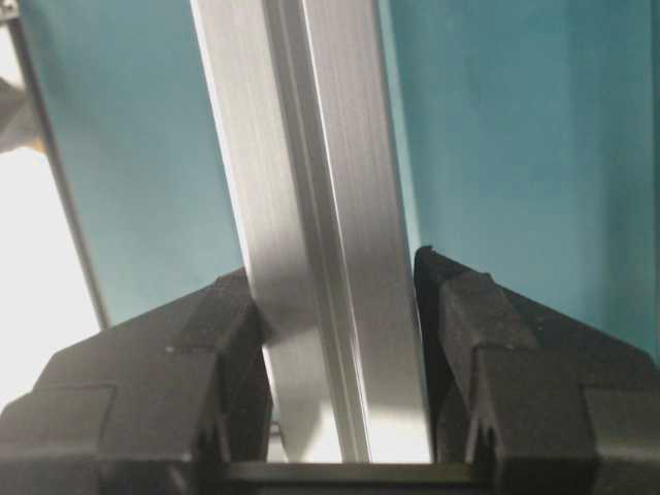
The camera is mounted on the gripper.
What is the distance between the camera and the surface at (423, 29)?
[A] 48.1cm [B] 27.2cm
A
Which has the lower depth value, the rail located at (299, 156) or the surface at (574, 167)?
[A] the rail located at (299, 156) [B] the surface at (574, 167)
A
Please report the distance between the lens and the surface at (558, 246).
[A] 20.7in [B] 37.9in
A
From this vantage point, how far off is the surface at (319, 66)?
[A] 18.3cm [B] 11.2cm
B
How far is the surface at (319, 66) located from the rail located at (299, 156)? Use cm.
1.5cm
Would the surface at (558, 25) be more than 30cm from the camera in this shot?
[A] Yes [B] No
A
